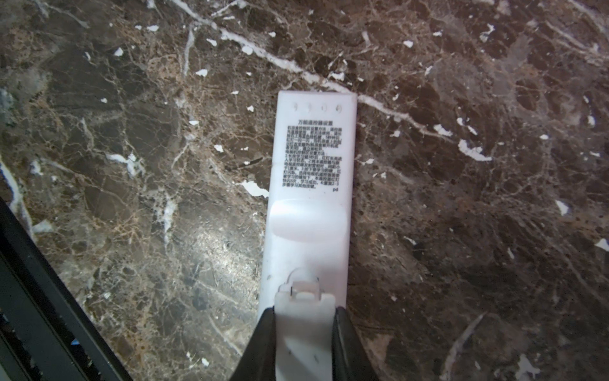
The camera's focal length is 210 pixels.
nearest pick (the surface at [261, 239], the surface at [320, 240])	the surface at [320, 240]
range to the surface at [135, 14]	6 inches
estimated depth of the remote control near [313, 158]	5 inches
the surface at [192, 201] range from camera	6 inches
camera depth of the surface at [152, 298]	6 inches
